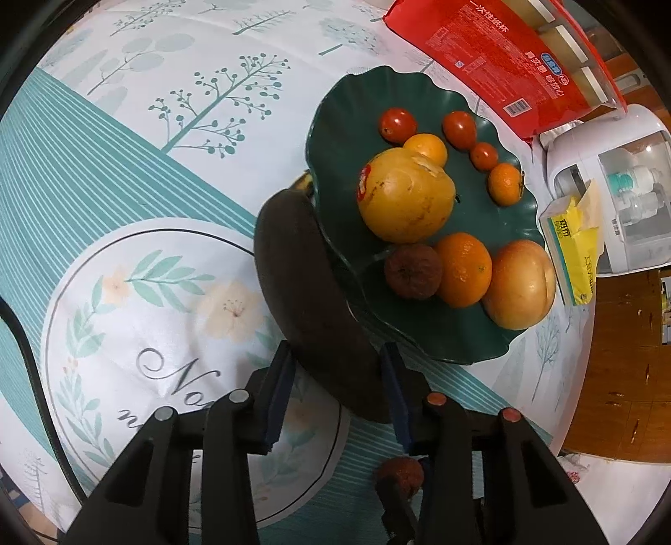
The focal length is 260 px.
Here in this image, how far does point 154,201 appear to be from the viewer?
11.3 cm

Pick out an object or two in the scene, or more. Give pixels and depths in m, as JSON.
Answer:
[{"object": "blackened banana", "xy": [301, 285], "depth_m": 0.108}]

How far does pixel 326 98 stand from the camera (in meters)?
0.130

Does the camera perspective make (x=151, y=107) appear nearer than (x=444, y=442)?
No

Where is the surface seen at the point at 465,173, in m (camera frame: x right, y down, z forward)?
(0.117, -0.098, 0.193)

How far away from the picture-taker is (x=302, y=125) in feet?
0.490

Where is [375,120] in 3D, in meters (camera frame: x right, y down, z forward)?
(0.029, -0.117, 0.157)

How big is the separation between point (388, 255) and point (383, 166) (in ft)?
0.166

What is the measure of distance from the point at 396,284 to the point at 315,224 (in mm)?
53

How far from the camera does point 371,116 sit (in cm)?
15.4

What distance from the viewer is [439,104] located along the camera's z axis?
0.593 ft

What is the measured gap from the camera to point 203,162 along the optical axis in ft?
0.410

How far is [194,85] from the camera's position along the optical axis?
12.3 cm

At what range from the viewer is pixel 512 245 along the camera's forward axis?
15.0cm

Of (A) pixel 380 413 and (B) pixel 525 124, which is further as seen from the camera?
(B) pixel 525 124

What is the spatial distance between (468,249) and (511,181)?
0.114 meters

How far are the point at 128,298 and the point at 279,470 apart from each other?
13.0cm

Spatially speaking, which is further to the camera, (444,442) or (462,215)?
(462,215)
